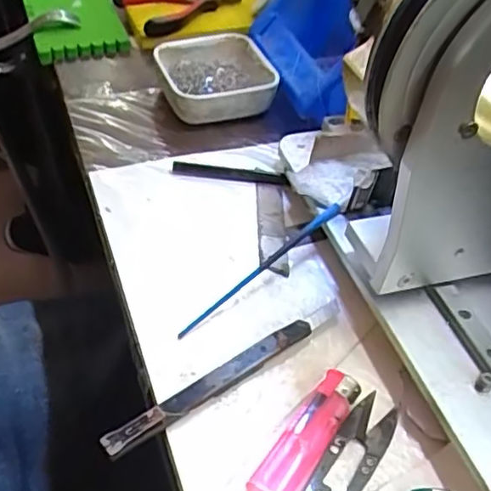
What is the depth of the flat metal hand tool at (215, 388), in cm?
31.1
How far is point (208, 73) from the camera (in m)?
0.476
